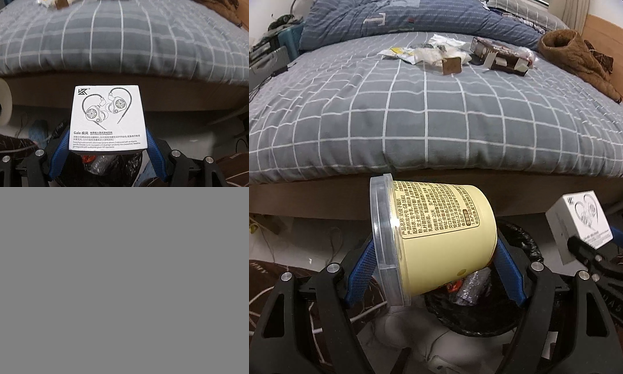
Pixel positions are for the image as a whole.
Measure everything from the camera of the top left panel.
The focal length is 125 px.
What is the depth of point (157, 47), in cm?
18.5
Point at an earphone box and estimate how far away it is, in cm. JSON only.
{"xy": [107, 117], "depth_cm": 11.5}
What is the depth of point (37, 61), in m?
0.194
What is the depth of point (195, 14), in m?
0.270
